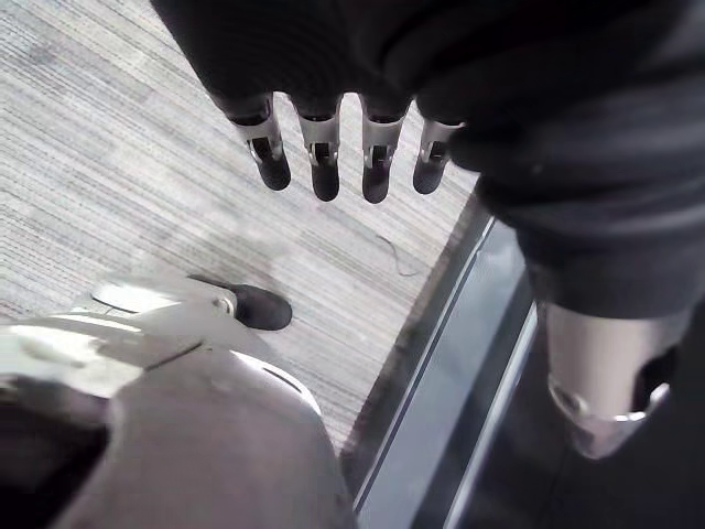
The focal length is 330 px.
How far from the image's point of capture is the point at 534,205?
0.063m

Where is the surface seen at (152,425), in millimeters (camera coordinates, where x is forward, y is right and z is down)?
(104, -65, 47)

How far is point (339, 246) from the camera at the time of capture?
58.1cm

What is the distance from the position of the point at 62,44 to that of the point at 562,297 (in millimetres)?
704

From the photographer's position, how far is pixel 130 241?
1.631 ft

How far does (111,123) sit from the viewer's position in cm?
48.8

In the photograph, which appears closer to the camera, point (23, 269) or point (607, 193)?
point (607, 193)

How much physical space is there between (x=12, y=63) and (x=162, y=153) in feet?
0.737

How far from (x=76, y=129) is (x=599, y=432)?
2.162ft

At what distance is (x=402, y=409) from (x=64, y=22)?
2.470ft

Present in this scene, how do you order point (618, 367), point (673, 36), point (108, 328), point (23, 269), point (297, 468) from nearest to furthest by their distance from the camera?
point (673, 36), point (618, 367), point (297, 468), point (108, 328), point (23, 269)

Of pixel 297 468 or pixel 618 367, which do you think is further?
pixel 297 468

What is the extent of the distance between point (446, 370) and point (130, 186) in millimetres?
553

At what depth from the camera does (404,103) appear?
4.41 inches

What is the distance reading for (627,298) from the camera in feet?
0.208

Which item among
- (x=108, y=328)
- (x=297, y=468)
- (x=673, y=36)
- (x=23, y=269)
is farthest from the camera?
(x=23, y=269)

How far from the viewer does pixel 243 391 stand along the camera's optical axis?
0.145 metres

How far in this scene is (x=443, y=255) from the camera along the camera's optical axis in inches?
24.95

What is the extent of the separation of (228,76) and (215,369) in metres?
0.121

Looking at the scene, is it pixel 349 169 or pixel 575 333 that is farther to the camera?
pixel 349 169

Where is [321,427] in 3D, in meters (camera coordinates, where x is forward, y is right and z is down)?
(0.173, -0.022, 0.079)

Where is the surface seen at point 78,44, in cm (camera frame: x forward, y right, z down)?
(47.7, -41.1, -33.0)

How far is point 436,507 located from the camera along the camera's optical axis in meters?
0.536
